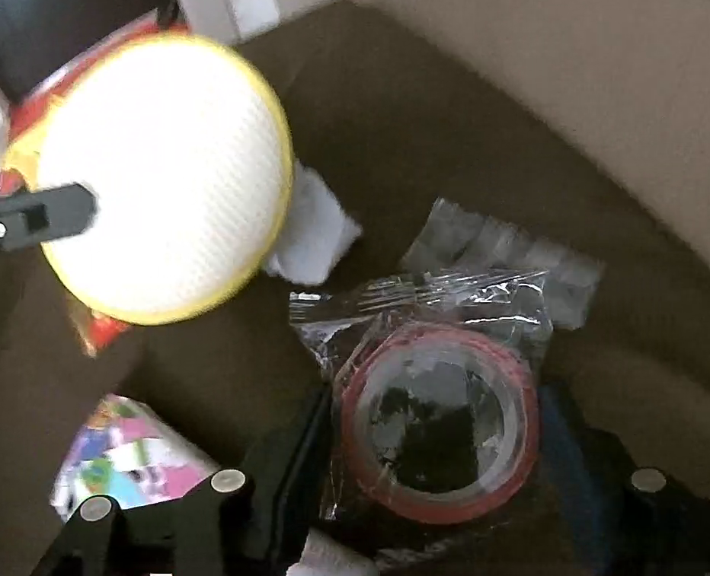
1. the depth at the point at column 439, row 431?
Maybe 10.8cm.
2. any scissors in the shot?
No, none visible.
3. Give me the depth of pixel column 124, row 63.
I'd say 15.0cm.
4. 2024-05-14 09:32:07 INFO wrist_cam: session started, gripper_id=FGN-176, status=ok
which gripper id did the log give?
The log gives gripper id FGN-176.
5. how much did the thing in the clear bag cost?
I can't tell what it cost from a photo.
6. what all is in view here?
A reddish ring-shaped roll in clear plastic, a round white item with a yellow edge, a red and yellow item behind it, a multicoloured patterned item, a white crumpled piece, a clear plastic piece and black gripper parts, all over a dark surface.
